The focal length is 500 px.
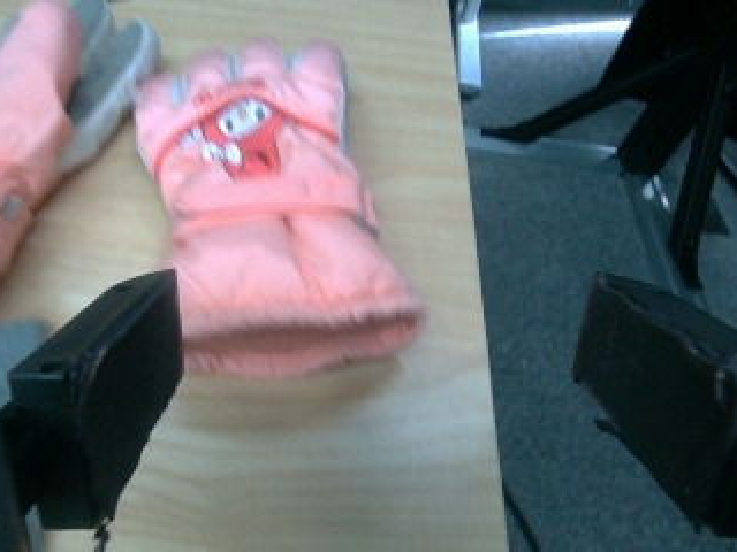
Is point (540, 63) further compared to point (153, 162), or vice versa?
point (540, 63)

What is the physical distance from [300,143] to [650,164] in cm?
128.9

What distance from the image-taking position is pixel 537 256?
1083mm

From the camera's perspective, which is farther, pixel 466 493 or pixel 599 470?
pixel 599 470

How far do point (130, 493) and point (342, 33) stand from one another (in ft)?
1.009

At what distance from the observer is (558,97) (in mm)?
1449

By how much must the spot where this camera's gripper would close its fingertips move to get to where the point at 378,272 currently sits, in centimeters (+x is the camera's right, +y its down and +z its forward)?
(0.3, -0.8, 5.3)

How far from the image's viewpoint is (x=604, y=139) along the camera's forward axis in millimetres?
1361

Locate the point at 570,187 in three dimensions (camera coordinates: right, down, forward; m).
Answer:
(0.474, -0.211, 1.227)

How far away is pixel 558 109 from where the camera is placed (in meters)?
1.219

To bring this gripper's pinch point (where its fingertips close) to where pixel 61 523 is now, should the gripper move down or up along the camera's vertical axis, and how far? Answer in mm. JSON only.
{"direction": "down", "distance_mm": 27}

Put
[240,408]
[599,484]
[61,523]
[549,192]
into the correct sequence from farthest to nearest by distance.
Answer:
[549,192]
[599,484]
[240,408]
[61,523]

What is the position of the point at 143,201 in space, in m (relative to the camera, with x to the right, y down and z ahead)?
(-0.108, -0.036, 0.232)

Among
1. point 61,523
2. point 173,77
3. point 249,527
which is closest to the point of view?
point 61,523

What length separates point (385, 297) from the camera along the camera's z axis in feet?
0.534

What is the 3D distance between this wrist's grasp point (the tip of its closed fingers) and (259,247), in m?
0.064

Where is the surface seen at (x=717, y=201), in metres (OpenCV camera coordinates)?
(0.842, -0.182, 1.279)

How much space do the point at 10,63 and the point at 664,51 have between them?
1299 mm

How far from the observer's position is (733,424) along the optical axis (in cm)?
6.5

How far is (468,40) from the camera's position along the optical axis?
4.919ft

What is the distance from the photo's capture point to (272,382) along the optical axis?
18.9 cm

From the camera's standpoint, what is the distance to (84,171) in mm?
237

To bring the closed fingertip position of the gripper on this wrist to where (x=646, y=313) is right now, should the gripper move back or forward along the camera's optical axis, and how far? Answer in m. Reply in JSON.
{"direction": "back", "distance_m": 0.031}

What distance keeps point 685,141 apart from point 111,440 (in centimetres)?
154.3

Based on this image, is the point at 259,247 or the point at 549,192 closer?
the point at 259,247

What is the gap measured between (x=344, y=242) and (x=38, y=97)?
0.481 feet

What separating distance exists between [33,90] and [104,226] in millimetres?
63
